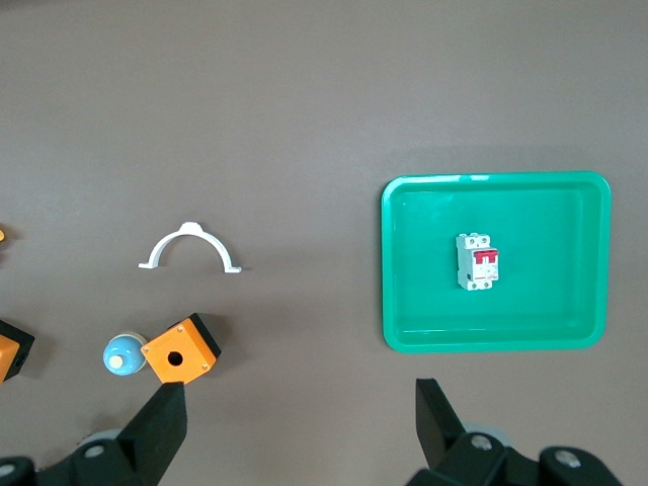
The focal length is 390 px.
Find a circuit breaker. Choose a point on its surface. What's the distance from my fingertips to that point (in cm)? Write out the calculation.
Where the fingertips would meet: at (300, 387), depth: about 16.4 cm
Circuit breaker: at (478, 257), depth: about 53.0 cm
Forward = object depth - fingertip depth = 53.0 - 16.4 = 36.6 cm
Right of the fingertips: about 21.7 cm
Down from the fingertips: about -4.2 cm
Distance = sqrt(forward^2 + right^2 + down^2) = sqrt(36.6^2 + 21.7^2 + (-4.2)^2) = 42.8 cm
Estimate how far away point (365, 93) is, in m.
0.57
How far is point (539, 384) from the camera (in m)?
0.62
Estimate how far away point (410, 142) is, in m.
0.58
